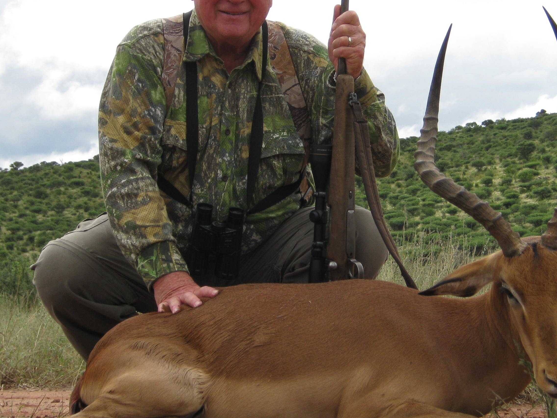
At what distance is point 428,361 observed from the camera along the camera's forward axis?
4117 mm

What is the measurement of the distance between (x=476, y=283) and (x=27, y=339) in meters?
5.94

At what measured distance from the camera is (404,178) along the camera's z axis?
136 feet

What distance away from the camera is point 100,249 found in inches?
211

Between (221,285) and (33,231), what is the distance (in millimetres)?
31556

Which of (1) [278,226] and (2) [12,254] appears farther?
(2) [12,254]

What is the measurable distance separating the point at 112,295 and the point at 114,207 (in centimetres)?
93

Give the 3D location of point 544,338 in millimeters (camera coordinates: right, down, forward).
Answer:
(1337, 652, 3640)

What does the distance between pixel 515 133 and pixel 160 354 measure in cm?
4934

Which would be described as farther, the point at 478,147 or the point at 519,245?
the point at 478,147

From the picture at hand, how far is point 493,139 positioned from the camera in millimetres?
50349

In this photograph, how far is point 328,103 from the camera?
5524 mm

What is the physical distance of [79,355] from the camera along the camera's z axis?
6.66 metres

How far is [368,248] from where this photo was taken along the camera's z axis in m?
5.54

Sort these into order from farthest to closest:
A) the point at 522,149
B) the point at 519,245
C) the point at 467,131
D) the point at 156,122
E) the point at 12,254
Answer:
the point at 467,131 > the point at 522,149 > the point at 12,254 > the point at 156,122 > the point at 519,245

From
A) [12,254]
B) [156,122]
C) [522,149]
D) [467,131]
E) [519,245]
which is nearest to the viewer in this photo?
[519,245]

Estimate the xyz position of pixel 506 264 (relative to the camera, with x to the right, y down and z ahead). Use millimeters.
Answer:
(1297, 318, 4109)

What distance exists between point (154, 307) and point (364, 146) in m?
2.00

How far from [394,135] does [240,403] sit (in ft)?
8.33

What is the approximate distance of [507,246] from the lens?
407 cm

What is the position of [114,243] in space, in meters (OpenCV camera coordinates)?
(-1.19, 0.25, 5.38)

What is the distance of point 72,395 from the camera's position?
447cm

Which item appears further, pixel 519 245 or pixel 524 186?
pixel 524 186
